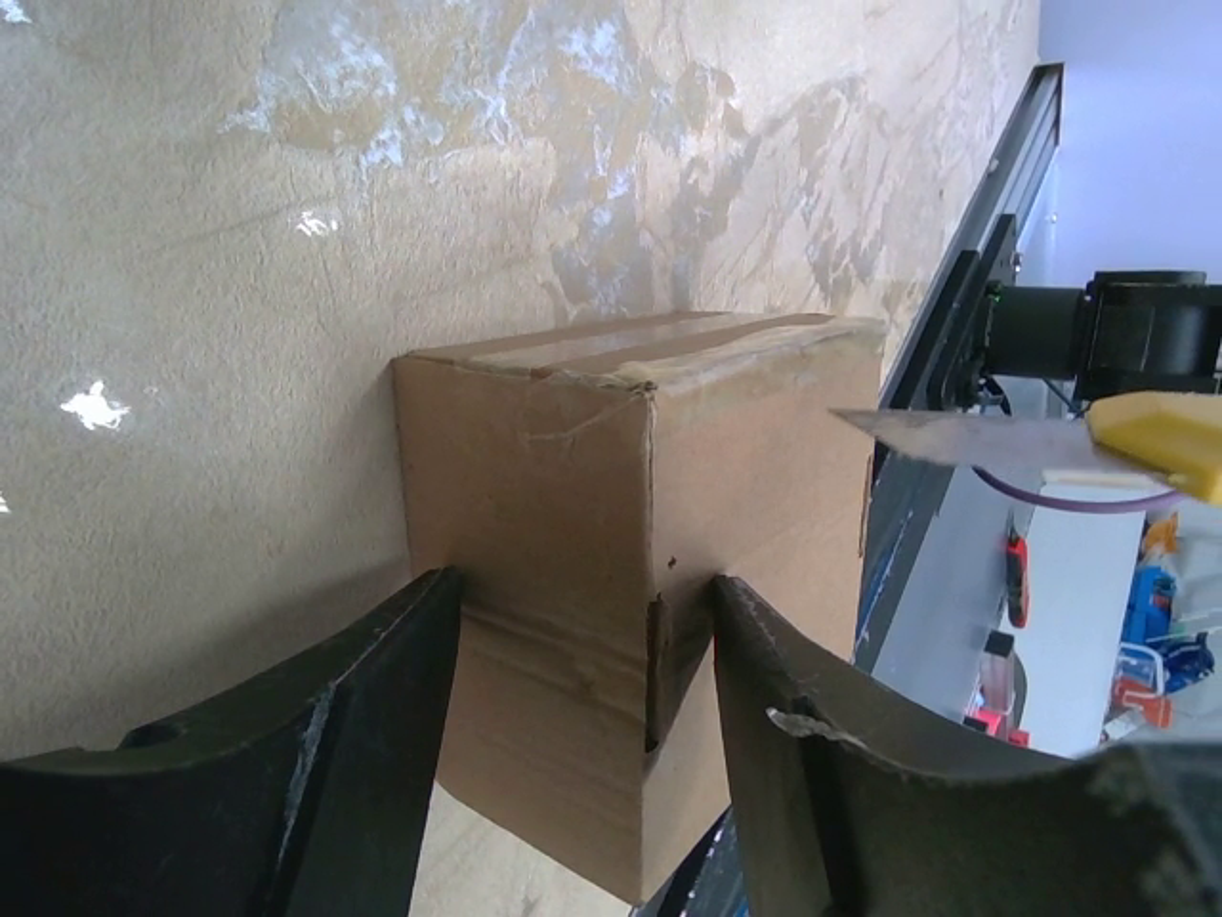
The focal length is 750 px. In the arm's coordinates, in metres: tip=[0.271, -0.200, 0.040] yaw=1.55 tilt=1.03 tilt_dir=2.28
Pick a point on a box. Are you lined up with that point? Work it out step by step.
Box: at (596, 469)
Where the gripper would land if lowered straight down: (581, 587)
Gap right in the image: about -0.016 m (measured in the arm's xy plane; from this camera angle, the point appears right of the landing spot)
Gap up in the image: about 0.030 m
Image right, in the arm's axes = (cos(yaw), sin(yaw)) = (cos(1.55), sin(1.55)) = (0.021, 1.000)
Image up, in the arm's axes = (-sin(yaw), cos(yaw)) = (-1.000, 0.021)
Move = gap right * image right + gap up * image up = -0.016 * (0.021, 1.000) + 0.030 * (-1.000, 0.021) = (-0.030, -0.015) m
Target = tip + move = (0.271, -0.200) + (-0.030, -0.015) = (0.241, -0.215) m
Length of the move = sqrt((-0.030)^2 + (-0.015)^2) = 0.034 m
Lined up (within 0.02 m)? 0.034 >= 0.02, so no
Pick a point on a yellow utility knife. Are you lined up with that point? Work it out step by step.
Yellow utility knife: at (1159, 434)
Where the gripper would land if lowered straight down: (581, 587)
Gap right in the image: about -0.008 m (measured in the arm's xy plane; from this camera angle, the point appears right of the landing spot)
Gap up in the image: about 0.043 m
Image right, in the arm's axes = (cos(yaw), sin(yaw)) = (cos(1.55), sin(1.55)) = (0.021, 1.000)
Image up, in the arm's axes = (-sin(yaw), cos(yaw)) = (-1.000, 0.021)
Move = gap right * image right + gap up * image up = -0.008 * (0.021, 1.000) + 0.043 * (-1.000, 0.021) = (-0.043, -0.007) m
Target = tip + move = (0.271, -0.200) + (-0.043, -0.007) = (0.228, -0.207) m
Length of the move = sqrt((-0.043)^2 + (-0.007)^2) = 0.044 m
Lined up (within 0.02 m)? 0.044 >= 0.02, so no
